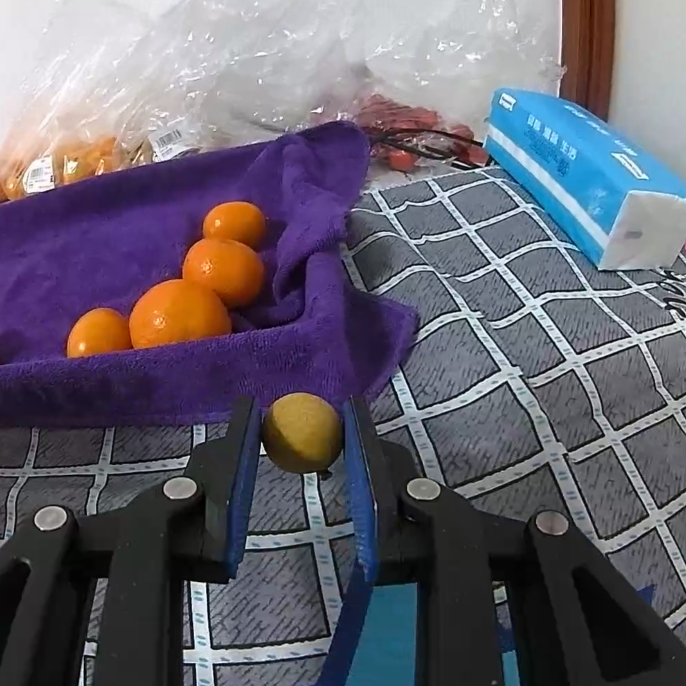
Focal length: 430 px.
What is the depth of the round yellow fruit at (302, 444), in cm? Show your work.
Physical size ≈ 2.2 cm
Opposite edges: (302, 392), (302, 474)
Size in the image = 474 - 392 = 82 px
Distance from the camera = focal length × physical size / size in the image = 430 × 2.2 / 82 = 11.5 cm
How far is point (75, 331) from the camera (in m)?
0.175
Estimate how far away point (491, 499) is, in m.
0.122
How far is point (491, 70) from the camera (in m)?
0.354
